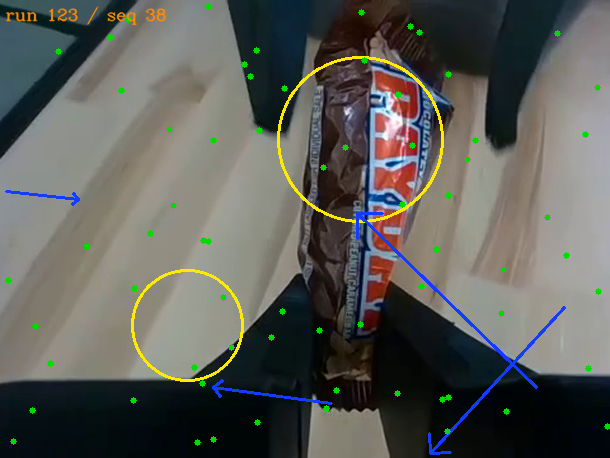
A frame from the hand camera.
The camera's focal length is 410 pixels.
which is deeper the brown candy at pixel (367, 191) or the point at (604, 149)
The point at (604, 149) is farther.
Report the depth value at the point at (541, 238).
Depth: 22.2 cm.
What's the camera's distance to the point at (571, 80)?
The point at (571, 80) sits about 28.3 cm away.
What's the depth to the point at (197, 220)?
Maybe 22.8 cm.
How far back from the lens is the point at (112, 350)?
Looks like 19.4 cm.
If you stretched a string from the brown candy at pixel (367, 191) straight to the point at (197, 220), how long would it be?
It comes to 16.5 cm.
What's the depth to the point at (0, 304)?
I'd say 20.5 cm.
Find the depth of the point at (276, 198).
Depth: 23.5 cm.
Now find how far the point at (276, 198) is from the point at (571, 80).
Best guess: 22.4 cm.
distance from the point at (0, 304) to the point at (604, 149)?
The distance is about 35.3 cm.
